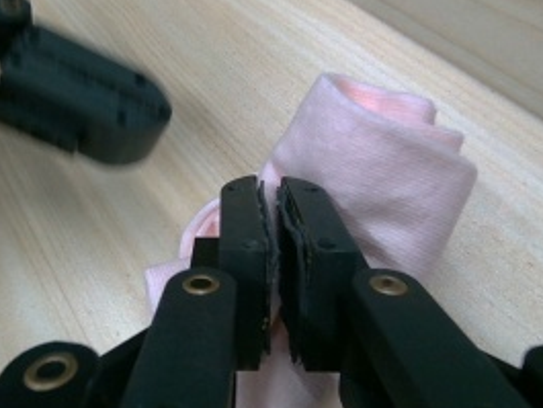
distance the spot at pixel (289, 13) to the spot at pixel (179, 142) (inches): 2.6
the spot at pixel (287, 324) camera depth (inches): 3.2
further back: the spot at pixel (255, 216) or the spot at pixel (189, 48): spot at pixel (189, 48)
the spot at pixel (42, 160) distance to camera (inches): 6.3
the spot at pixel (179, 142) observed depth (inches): 6.1
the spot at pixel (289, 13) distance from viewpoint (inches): 6.6
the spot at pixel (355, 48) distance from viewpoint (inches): 6.2
